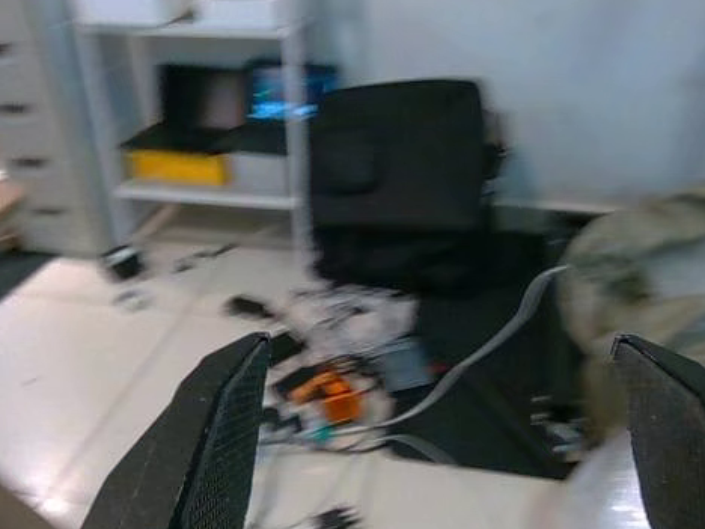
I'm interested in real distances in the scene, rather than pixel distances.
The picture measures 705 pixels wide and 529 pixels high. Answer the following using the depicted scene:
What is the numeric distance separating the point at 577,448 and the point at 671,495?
104.2 centimetres

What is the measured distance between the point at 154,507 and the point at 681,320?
2.871 feet

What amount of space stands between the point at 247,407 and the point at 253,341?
0.040 feet

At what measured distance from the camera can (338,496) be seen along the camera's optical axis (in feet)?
3.404

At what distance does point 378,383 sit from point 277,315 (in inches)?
12.86

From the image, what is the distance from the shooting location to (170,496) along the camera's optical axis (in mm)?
68

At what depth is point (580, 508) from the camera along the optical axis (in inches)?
33.54

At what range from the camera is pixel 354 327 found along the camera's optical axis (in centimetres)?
137.8

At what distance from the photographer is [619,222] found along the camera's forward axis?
0.950 metres

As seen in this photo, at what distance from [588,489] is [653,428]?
871 millimetres

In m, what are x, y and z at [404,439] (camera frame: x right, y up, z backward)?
(0.097, -0.323, -1.127)

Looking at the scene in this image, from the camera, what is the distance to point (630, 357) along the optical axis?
0.322 feet

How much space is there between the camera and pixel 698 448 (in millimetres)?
79

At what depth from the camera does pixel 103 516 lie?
6.7 cm

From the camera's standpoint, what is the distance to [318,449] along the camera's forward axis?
1.116m

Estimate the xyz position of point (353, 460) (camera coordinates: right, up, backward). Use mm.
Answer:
(2, -352, -1096)

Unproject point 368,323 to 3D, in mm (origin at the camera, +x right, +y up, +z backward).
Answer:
(37, -133, -1391)
